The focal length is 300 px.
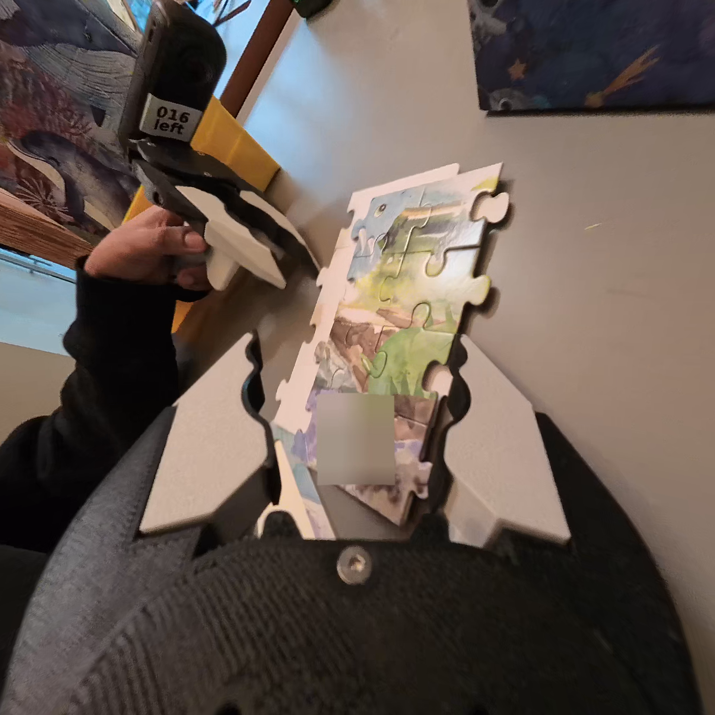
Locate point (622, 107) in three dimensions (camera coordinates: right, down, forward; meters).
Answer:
(0.115, -0.109, 0.130)

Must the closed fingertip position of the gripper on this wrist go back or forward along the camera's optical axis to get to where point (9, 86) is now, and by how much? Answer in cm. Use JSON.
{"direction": "forward", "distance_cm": 13.1}

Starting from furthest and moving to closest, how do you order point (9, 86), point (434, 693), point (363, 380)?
1. point (9, 86)
2. point (363, 380)
3. point (434, 693)

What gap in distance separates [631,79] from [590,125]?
0.019 meters

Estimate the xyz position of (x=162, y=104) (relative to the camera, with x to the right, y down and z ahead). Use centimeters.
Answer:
(-14.1, -18.3, 21.7)

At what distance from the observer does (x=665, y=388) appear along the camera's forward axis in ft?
0.331

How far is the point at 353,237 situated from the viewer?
0.229 meters

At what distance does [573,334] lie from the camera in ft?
0.400

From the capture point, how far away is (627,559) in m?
0.054

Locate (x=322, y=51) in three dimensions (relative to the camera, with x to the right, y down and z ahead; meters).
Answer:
(-0.042, -0.367, 0.360)

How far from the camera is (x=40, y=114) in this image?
0.296 m

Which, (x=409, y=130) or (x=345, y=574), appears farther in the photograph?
(x=409, y=130)

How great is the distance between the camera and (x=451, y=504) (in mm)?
72

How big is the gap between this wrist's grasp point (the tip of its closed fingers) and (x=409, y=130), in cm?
17.1

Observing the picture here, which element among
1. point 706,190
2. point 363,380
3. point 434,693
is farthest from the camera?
point 363,380

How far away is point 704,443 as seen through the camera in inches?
3.64

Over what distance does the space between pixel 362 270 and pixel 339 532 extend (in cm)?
16.6

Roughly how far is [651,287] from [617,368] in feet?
0.106

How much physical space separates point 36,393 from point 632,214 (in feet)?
14.815

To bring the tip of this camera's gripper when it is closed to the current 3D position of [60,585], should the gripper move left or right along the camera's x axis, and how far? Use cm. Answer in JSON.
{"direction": "left", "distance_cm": 5.0}

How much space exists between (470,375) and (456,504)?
1.76 inches

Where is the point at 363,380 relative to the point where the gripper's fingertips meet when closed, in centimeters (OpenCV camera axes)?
(0.4, 2.8, 3.2)

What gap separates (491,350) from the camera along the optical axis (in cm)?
14.1

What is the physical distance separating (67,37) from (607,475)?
0.507 meters

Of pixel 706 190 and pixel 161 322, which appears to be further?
pixel 161 322

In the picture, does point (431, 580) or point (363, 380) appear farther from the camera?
point (363, 380)

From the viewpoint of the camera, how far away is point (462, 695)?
3.8 cm
